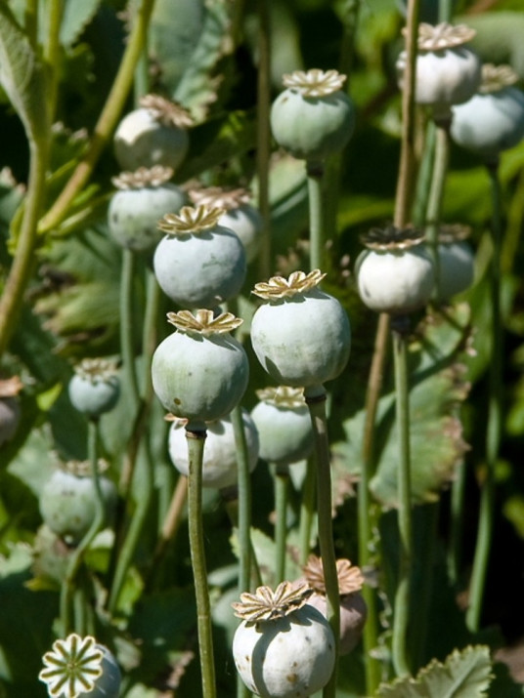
width across the pod with brown crown at (300, 331) (centimetres): 4.3
the slender stem at (494, 423) real width (centimetres): 0.8
the pod with brown crown at (300, 331) range from camera (centimetres): 81.1
the slender stem at (494, 423) range from camera (centimetres): 123.0
